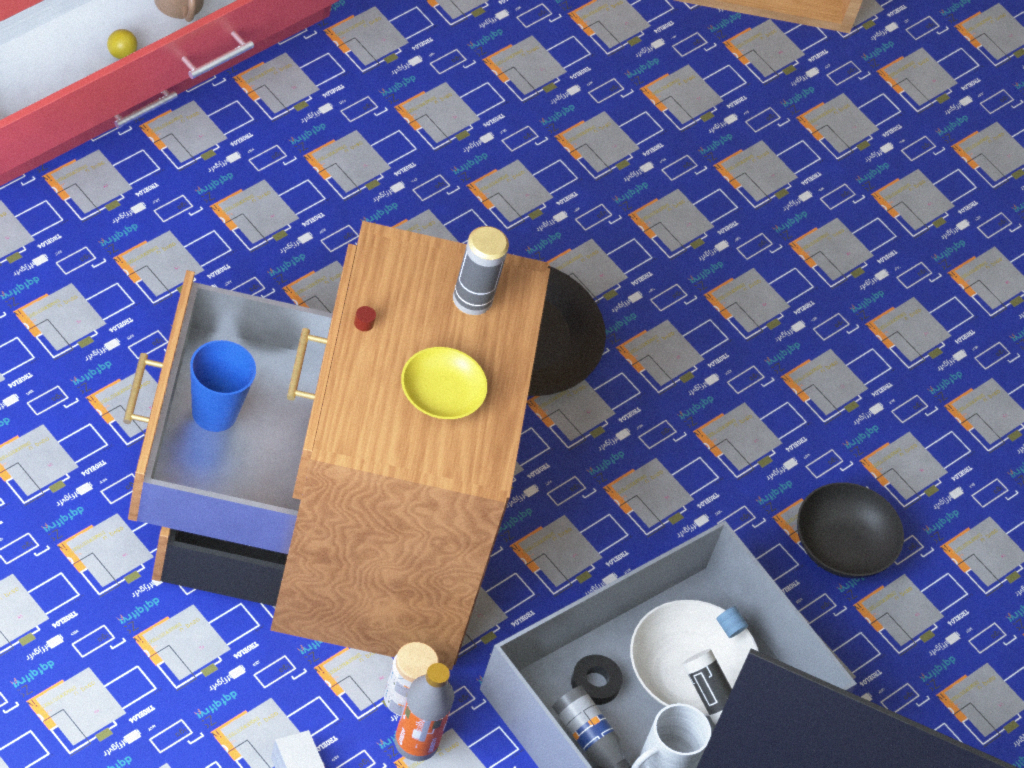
Query: Depth reading at the jar located at x=407, y=672? I need it in m.
Result: Depth: 4.81m.
Query: Roughly how far is the jar located at x=407, y=672 from the bottle located at x=590, y=729 in the actual scene? I need it in m.
Result: About 0.26m.
Query: What distance is the bottle located at x=590, y=729 from the camera at? I need it in m.
Result: 4.85m.
Query: the depth at the cylinder located at x=365, y=318? I need it in m.
Result: It's about 4.70m away.
